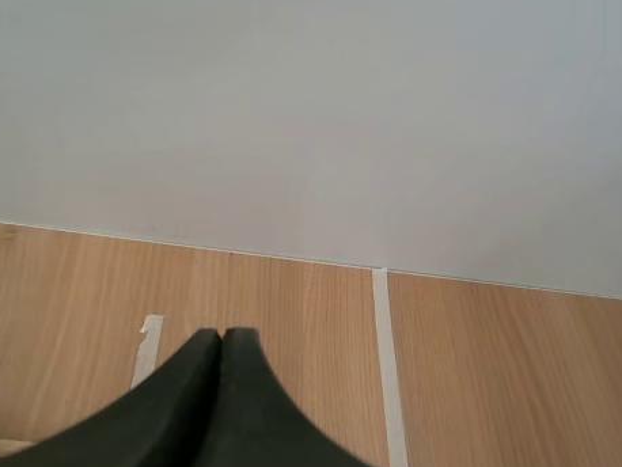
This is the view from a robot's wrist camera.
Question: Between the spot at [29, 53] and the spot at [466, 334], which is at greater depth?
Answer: The spot at [466, 334]

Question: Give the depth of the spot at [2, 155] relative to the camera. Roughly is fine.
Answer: 31 cm

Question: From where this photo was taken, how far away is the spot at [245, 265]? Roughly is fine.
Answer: 40 cm

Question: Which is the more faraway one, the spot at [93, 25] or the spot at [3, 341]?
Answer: The spot at [3, 341]

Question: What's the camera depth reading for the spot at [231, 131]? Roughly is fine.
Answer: 30 cm

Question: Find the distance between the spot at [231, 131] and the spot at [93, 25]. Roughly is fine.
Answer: 9 cm

